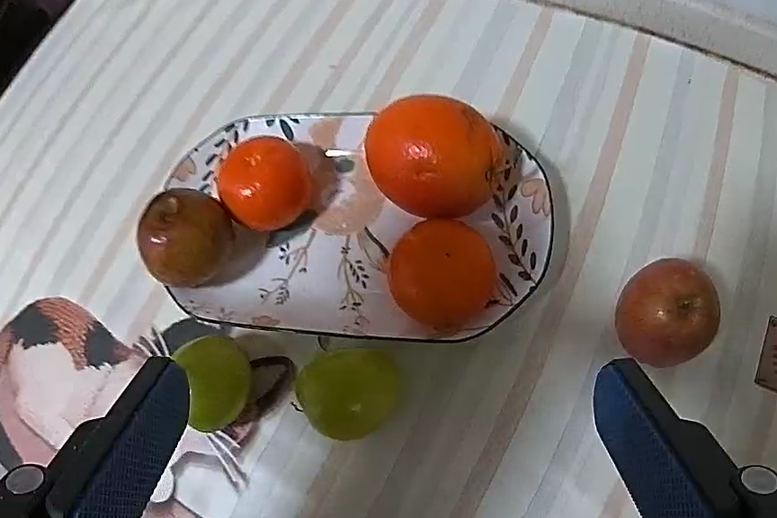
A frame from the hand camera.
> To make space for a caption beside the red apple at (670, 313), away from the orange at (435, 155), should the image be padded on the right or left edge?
Right.
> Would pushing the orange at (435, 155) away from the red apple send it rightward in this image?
No.
